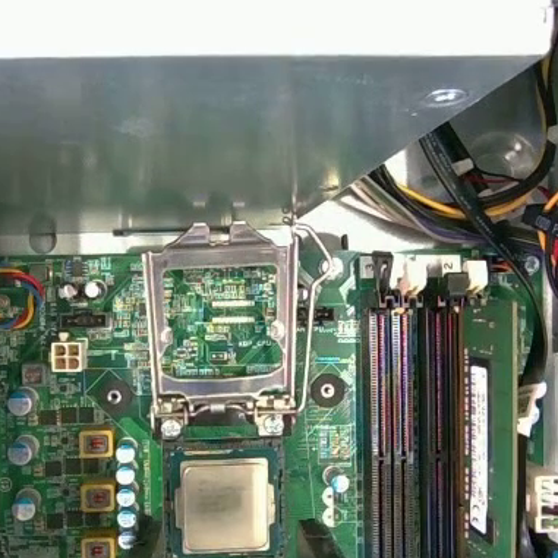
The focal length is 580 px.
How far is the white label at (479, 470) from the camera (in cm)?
19.1
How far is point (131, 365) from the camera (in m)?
0.204
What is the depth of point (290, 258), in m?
0.181
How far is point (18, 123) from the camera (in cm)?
8.3
